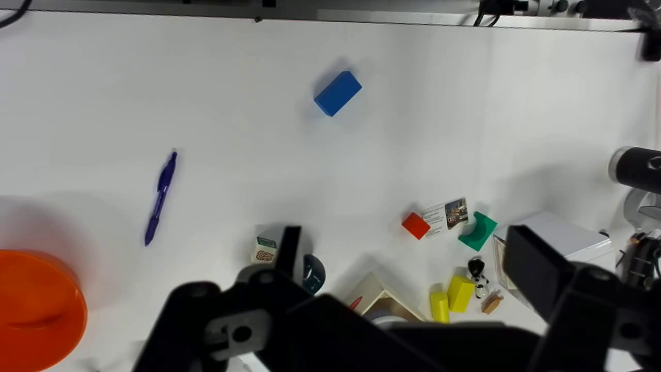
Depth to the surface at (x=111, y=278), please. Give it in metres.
0.544
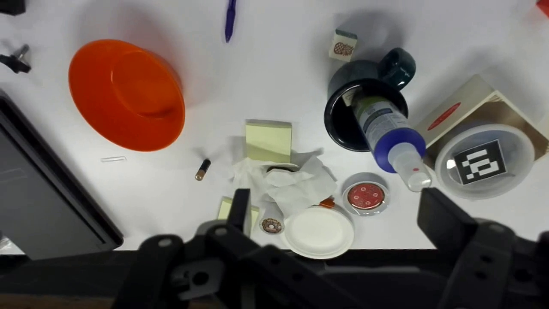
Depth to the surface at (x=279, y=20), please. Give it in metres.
0.435
